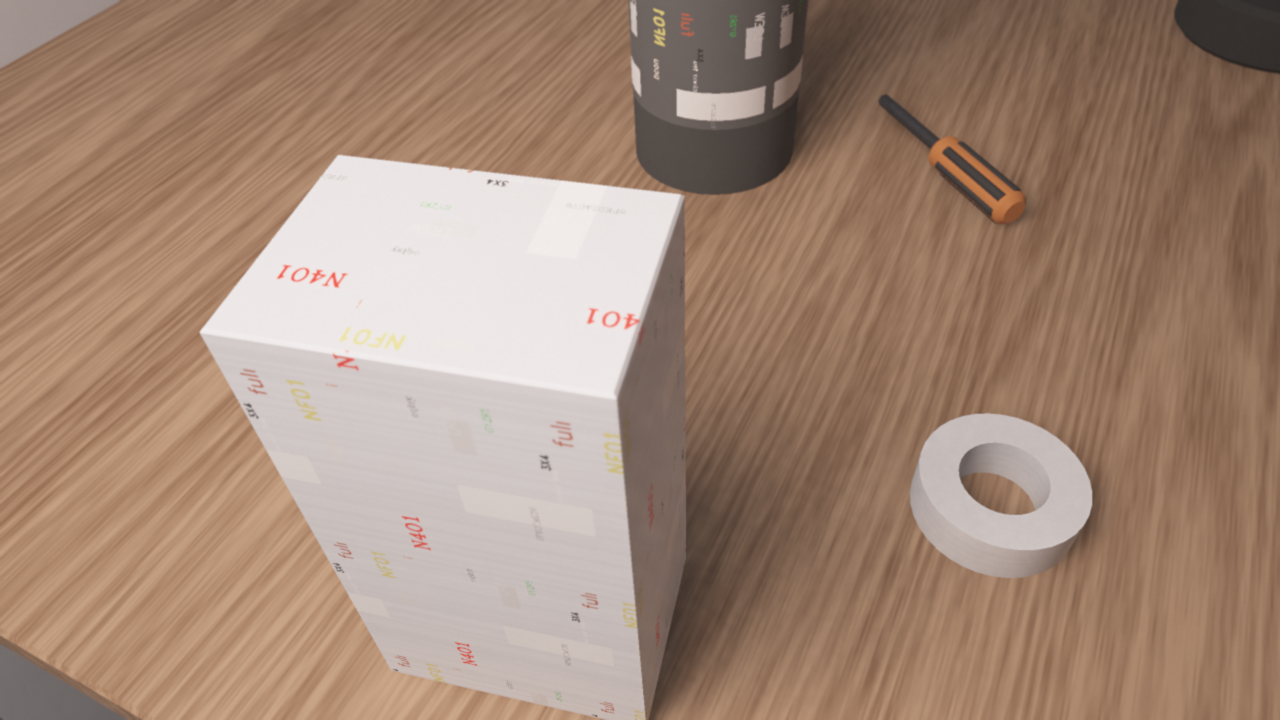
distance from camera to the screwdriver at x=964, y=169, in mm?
The screwdriver at x=964, y=169 sits about 459 mm away.

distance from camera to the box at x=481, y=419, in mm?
The box at x=481, y=419 sits about 187 mm away.

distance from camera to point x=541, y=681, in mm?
Point x=541, y=681 sits about 284 mm away.

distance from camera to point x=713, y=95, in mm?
Point x=713, y=95 sits about 437 mm away.

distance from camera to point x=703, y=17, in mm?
Point x=703, y=17 sits about 409 mm away.

